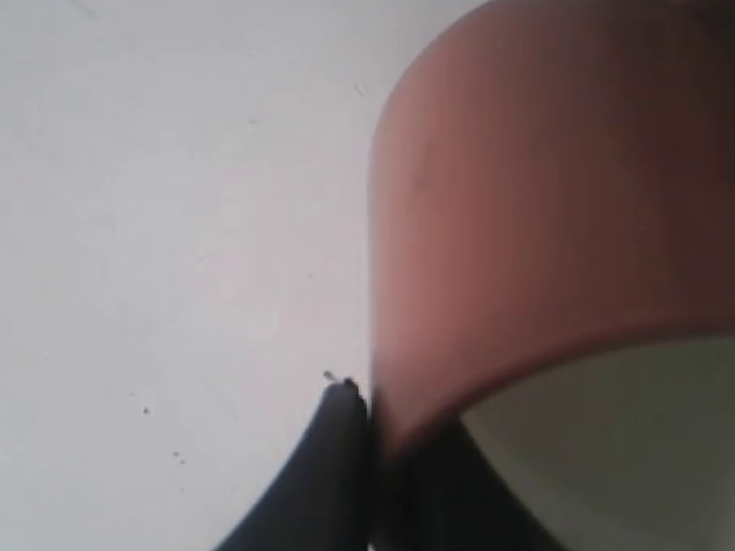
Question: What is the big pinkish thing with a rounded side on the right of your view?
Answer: It's a smooth, curved pink object with a pale area inside its rim, perhaps a cup or mug, seen very close up.

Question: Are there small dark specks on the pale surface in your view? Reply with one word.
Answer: Yes

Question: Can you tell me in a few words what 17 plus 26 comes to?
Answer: It comes to 43.

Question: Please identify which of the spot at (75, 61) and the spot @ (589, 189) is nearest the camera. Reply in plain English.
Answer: The spot @ (589, 189) is closer to the camera.

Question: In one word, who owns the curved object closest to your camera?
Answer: Unknown

